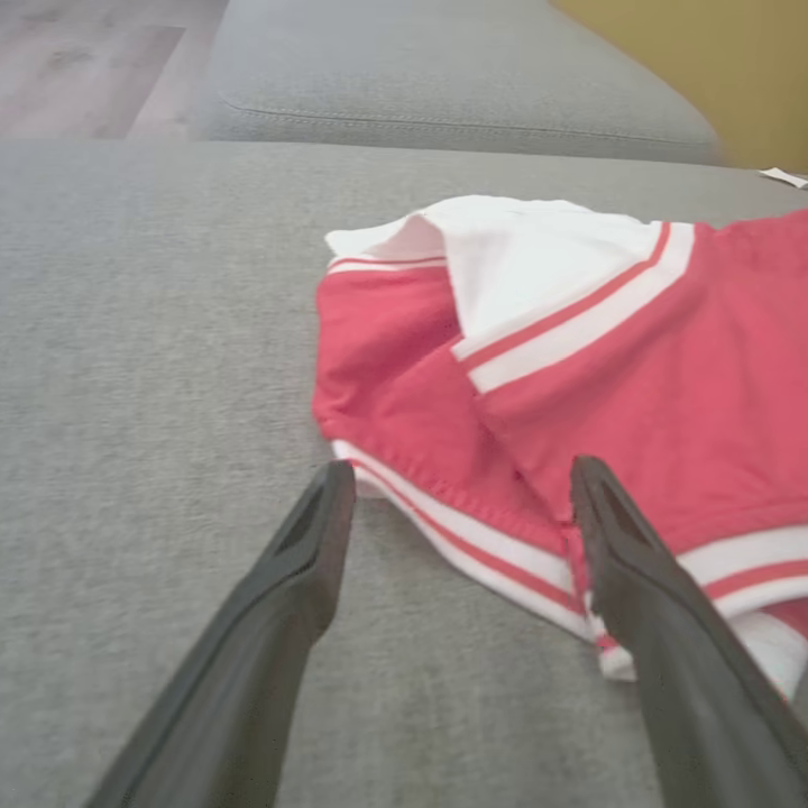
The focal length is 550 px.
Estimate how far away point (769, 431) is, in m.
0.14
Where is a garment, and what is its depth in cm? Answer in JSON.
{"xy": [797, 363], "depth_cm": 15.9}
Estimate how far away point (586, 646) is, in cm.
12.7
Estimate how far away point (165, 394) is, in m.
0.16
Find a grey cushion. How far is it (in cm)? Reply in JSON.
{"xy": [412, 74], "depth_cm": 50.3}
